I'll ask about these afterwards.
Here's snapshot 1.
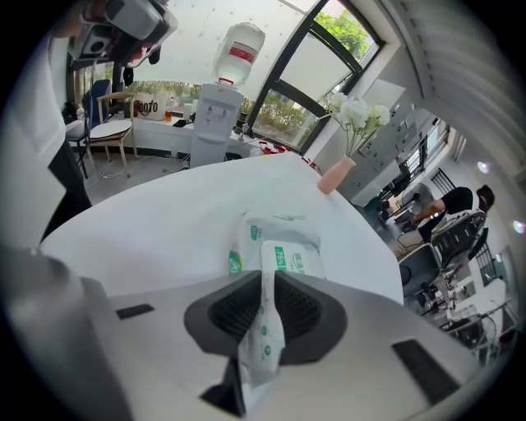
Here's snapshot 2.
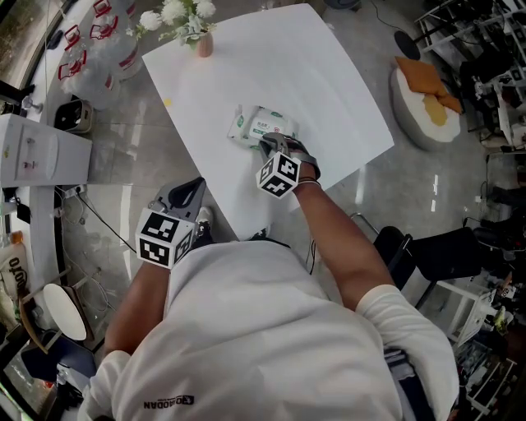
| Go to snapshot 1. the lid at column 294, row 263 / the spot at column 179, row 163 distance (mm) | 1484 |
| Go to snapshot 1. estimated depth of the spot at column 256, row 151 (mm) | 1120 |
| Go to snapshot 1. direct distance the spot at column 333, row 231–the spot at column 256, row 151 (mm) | 1060 |
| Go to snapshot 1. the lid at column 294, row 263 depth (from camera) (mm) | 141 |
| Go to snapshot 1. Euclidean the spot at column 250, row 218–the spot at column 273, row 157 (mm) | 297 |
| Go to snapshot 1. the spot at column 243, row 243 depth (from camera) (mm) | 129 |
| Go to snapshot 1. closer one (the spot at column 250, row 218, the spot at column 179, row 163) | spot at column 250, row 218 |
